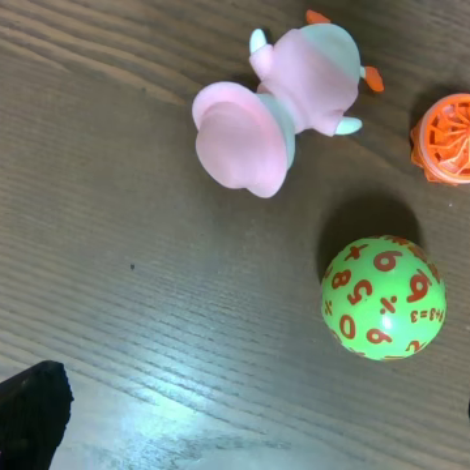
Let me know whether the green ball located at x=383, y=285 exceeds 100 mm in width.
=> no
what depth is the green ball located at x=383, y=285 at
Use millimetres.
=> 202 mm
